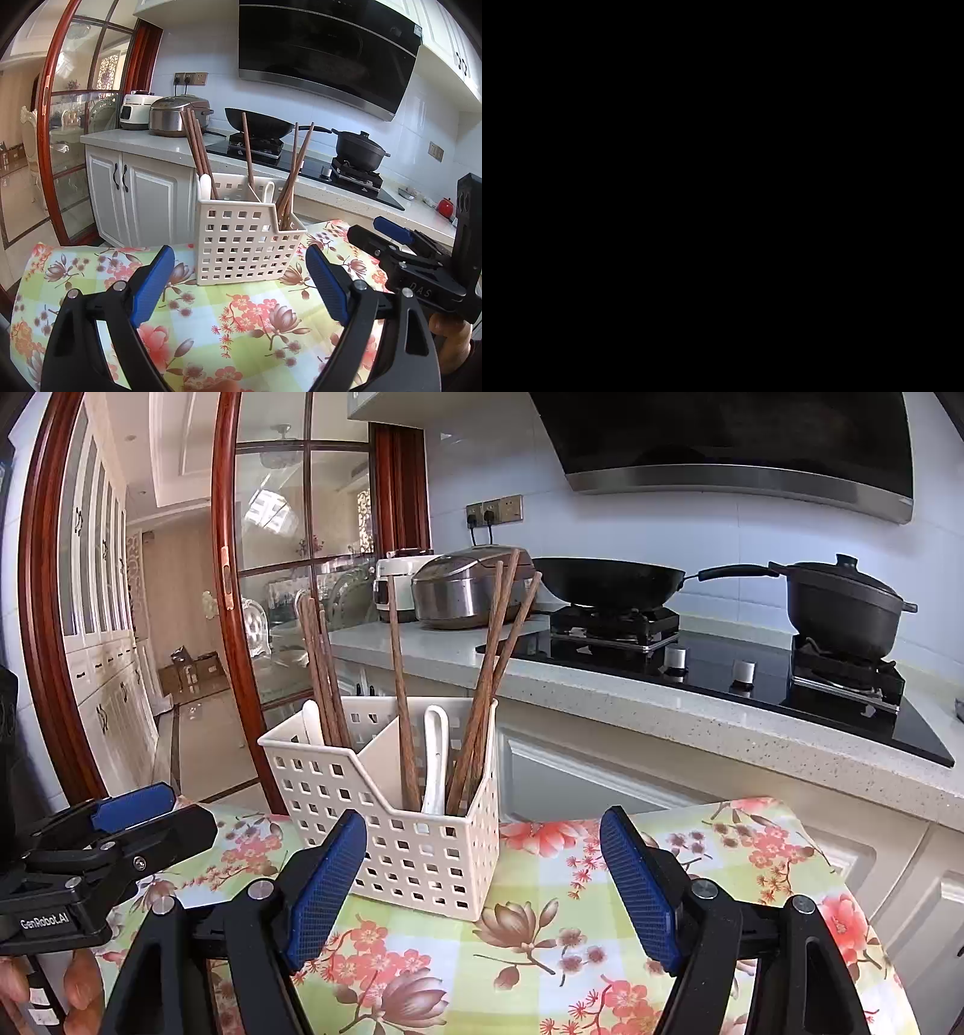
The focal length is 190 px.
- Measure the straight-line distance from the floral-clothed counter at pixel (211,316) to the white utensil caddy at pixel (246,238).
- 11.6 cm
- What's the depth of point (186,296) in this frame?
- 22.6 cm
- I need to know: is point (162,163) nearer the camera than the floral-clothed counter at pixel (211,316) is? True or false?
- false
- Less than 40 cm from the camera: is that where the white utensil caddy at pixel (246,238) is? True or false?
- true
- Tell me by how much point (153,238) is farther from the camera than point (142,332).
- 63.9 cm
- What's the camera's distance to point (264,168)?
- 54.7 cm
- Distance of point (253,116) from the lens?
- 63.0 cm
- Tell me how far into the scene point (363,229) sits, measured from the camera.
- 13.8 cm
